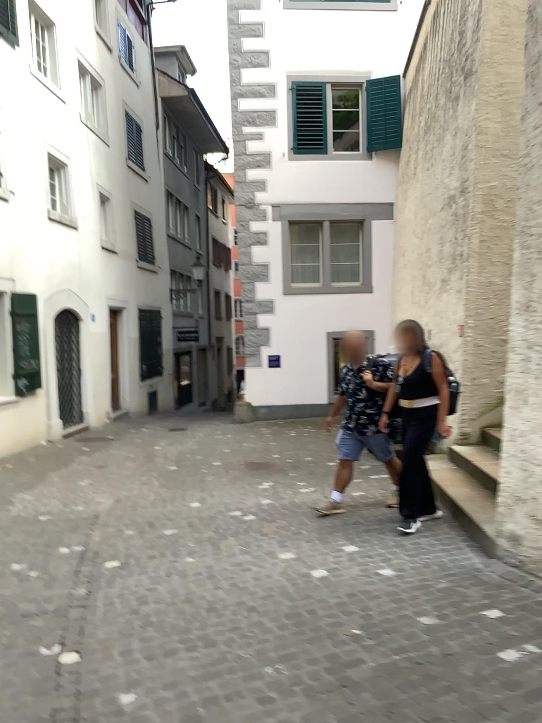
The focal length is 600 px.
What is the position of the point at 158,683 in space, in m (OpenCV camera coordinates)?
(-0.54, 1.58, 2.89)

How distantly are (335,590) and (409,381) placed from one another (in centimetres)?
177

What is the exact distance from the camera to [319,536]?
477 cm

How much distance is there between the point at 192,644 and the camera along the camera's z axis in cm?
324

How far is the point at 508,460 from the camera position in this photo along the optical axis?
3869 mm

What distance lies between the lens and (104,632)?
3535mm

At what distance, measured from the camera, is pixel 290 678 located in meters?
2.76

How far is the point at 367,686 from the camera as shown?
8.55 ft

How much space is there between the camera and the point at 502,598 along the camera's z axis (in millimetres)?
3273

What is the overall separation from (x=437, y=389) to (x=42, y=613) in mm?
3202

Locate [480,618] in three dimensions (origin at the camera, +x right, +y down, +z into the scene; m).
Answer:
(1.06, 1.34, 3.06)

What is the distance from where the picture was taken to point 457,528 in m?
4.48

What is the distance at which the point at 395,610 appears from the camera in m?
3.28

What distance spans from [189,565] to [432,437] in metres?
2.09

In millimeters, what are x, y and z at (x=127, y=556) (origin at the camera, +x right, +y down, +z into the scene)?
(-1168, 1658, 4934)
